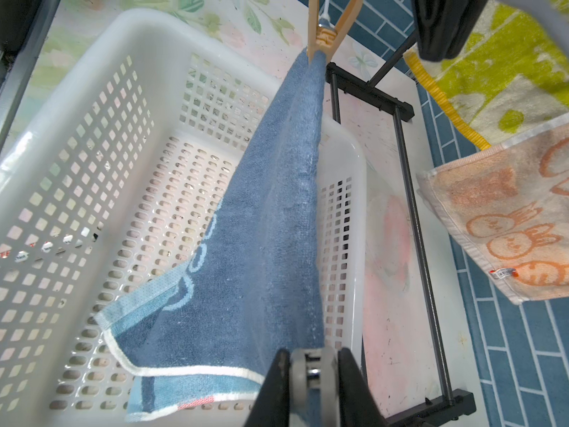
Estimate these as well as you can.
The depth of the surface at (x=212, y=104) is 28.3 centimeters.
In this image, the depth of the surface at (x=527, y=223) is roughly 22.0 centimeters.
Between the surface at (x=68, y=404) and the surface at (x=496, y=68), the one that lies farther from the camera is the surface at (x=496, y=68).
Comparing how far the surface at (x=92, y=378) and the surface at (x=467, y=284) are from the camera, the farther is the surface at (x=467, y=284).
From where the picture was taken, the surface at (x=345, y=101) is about 49.4 centimeters away.
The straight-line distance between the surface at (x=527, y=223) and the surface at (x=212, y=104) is 35.5 centimeters.
